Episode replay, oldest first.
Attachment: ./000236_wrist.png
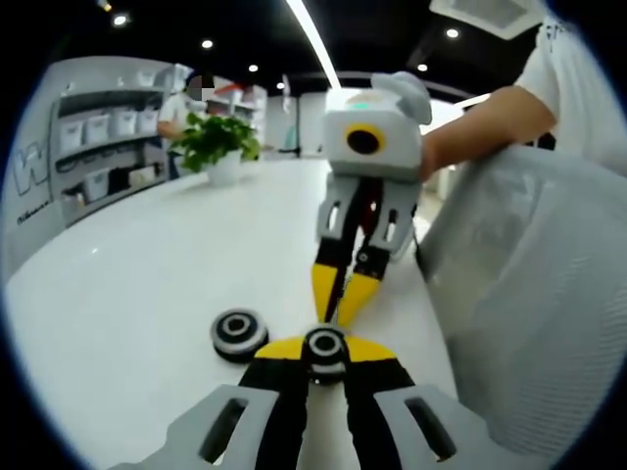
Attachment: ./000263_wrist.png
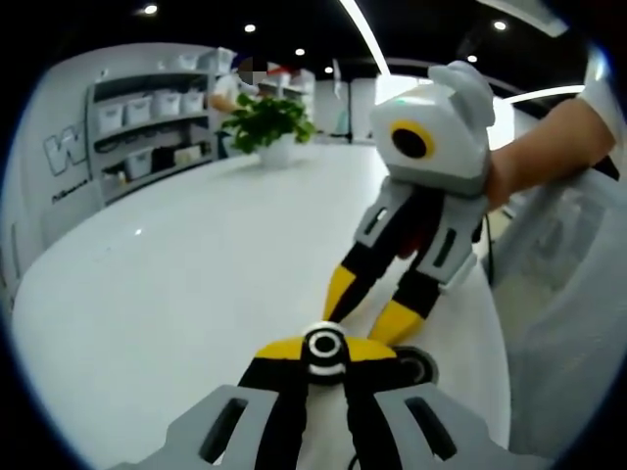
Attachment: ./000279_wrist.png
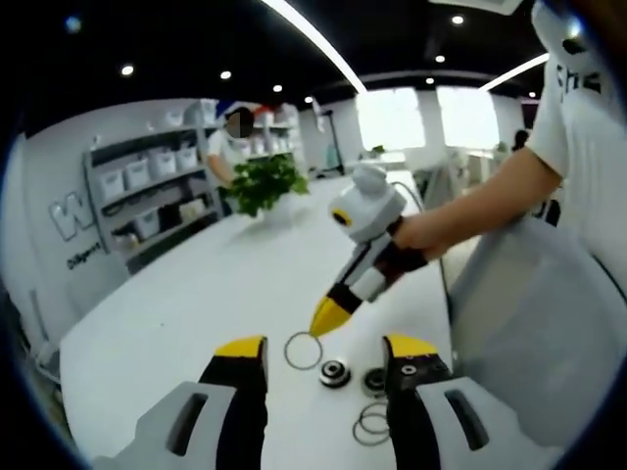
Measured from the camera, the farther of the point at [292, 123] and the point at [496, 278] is the point at [292, 123].
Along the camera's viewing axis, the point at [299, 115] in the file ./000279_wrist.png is 475.2 centimetres out.
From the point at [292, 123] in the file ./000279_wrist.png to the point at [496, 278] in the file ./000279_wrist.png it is 487.1 centimetres.
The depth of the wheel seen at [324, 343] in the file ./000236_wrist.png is 12.4 centimetres.
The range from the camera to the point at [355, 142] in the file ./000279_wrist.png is 477.8 centimetres.
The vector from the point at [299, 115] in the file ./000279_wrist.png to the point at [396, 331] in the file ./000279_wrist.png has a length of 568.4 centimetres.
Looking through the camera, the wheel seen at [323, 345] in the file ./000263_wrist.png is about 12.0 centimetres away.
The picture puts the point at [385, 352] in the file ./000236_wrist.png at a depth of 8.2 centimetres.
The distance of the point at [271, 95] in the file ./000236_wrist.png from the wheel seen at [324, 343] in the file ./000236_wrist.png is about 572.8 centimetres.
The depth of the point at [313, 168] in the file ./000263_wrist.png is 69.1 centimetres.
